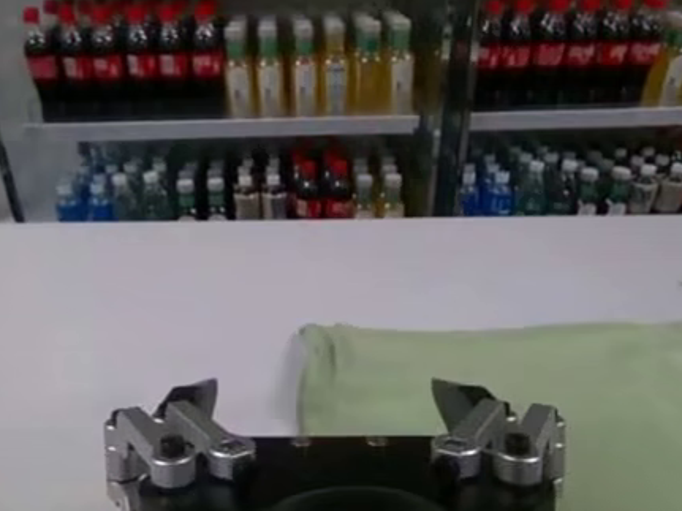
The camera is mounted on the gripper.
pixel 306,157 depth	133.1 centimetres
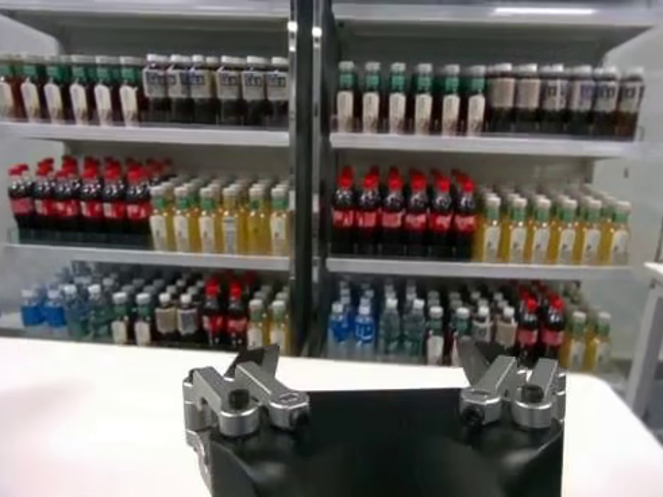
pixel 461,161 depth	154.4 centimetres
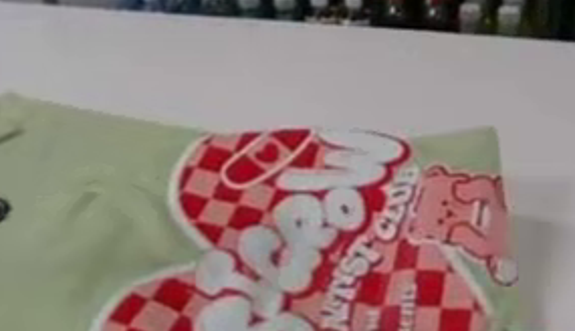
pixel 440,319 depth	21.7 centimetres
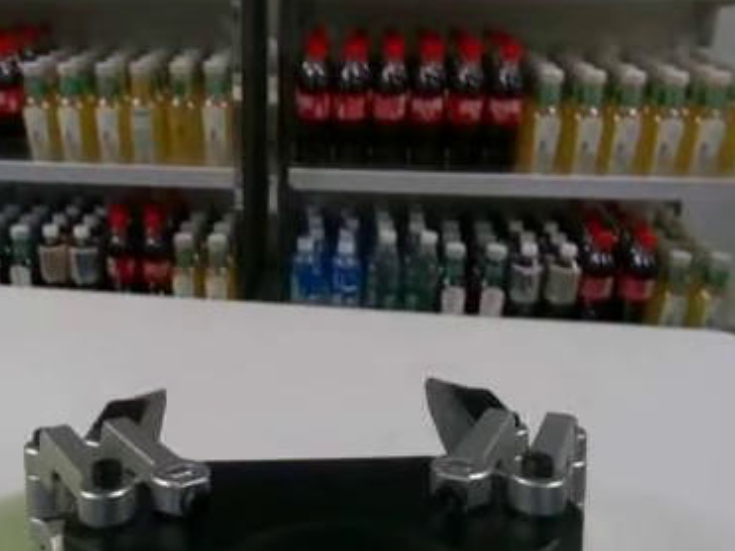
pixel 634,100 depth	126.1 centimetres
